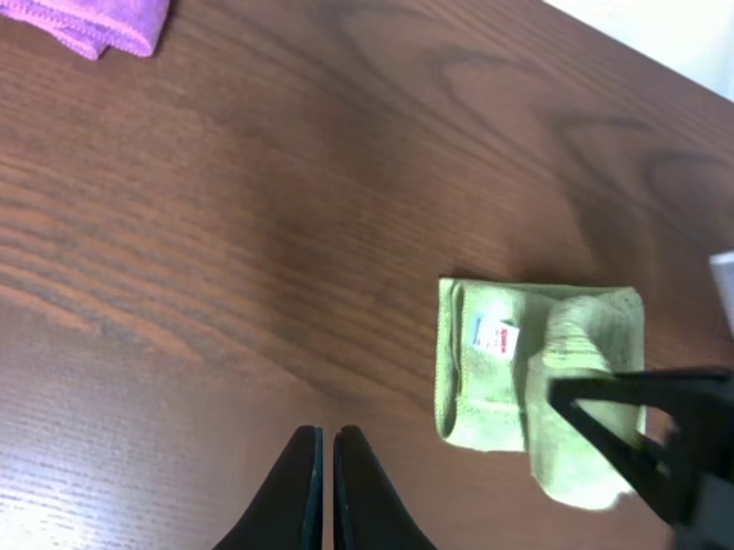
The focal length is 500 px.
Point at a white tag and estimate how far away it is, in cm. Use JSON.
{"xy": [496, 335], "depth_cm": 32.7}
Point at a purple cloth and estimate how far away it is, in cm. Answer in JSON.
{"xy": [92, 23], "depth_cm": 27.3}
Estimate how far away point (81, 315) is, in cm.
27.2
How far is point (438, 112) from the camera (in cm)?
35.8
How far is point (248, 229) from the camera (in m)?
0.31
